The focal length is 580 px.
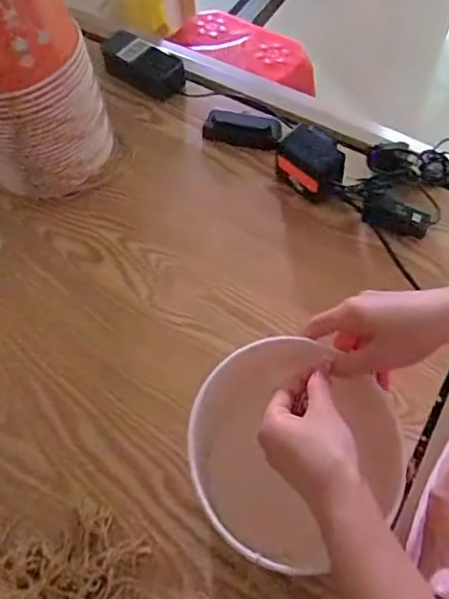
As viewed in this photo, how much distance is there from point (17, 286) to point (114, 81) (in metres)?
0.335

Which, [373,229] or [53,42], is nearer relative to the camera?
[53,42]

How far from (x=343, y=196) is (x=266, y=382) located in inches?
10.06

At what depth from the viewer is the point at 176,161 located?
30.40 inches

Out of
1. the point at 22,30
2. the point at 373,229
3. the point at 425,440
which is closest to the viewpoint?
the point at 22,30

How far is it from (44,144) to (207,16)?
0.657 m

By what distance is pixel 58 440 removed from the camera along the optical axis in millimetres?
611

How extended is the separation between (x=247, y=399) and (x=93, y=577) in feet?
0.627

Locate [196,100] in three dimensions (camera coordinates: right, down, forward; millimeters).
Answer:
(-40, -289, 794)

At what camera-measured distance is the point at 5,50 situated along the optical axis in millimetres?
546

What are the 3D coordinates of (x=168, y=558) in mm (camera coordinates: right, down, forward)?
(-50, 213, 566)

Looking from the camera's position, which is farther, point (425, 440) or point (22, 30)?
point (425, 440)

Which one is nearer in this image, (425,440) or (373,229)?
(425,440)

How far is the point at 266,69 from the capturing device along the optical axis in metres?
1.077

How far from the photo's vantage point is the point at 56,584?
1.754ft

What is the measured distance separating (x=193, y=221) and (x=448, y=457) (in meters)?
0.382

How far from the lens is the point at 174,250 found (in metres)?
0.704

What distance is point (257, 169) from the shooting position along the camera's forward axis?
749 mm

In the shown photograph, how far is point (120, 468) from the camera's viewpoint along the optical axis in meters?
0.599

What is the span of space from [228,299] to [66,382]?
192mm

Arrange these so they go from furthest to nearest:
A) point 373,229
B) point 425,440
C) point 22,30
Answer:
point 373,229 > point 425,440 > point 22,30

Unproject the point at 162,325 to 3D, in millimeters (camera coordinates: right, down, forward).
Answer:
(-69, 20, 657)

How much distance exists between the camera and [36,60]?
1.877ft
